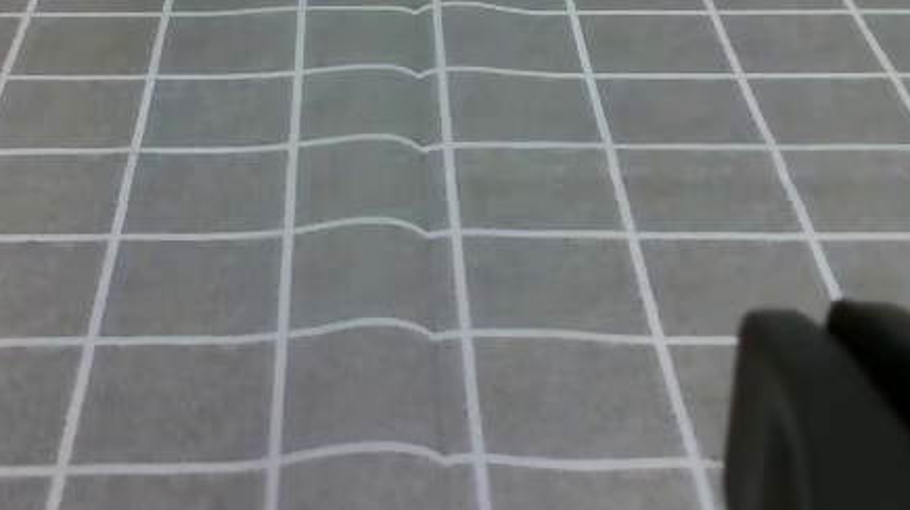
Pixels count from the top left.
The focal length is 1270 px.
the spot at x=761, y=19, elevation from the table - 0.0 cm
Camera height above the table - 23.0 cm
